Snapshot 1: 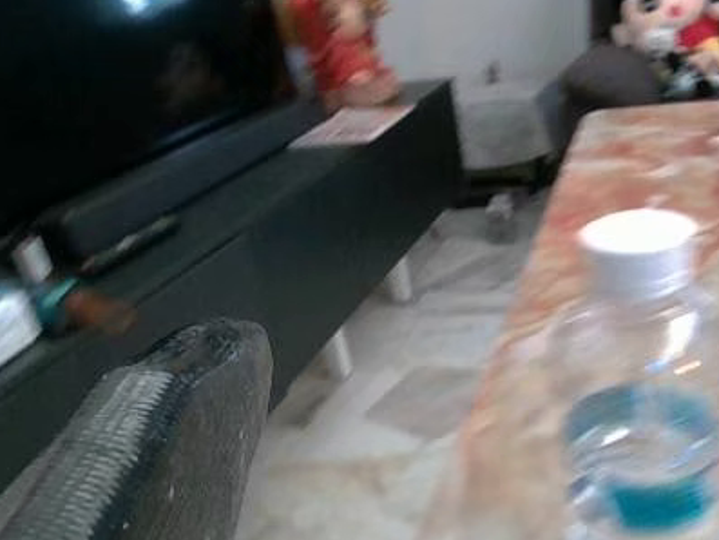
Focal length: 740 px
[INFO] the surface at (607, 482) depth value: 23cm
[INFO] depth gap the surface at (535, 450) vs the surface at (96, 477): 27cm
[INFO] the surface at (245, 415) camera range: 9cm
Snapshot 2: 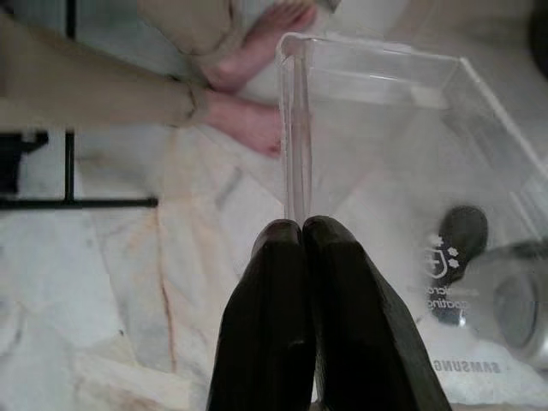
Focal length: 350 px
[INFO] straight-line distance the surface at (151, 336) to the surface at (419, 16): 82cm
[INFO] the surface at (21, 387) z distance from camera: 87cm
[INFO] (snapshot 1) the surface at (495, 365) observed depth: 40cm
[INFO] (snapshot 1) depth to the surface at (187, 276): 104cm
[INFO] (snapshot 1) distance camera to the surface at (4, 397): 85cm
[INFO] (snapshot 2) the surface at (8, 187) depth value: 85cm
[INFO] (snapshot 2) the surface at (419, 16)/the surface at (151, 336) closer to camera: The surface at (419, 16)
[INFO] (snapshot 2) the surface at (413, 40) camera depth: 59cm
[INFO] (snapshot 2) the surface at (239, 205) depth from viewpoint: 68cm
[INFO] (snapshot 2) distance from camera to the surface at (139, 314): 76cm
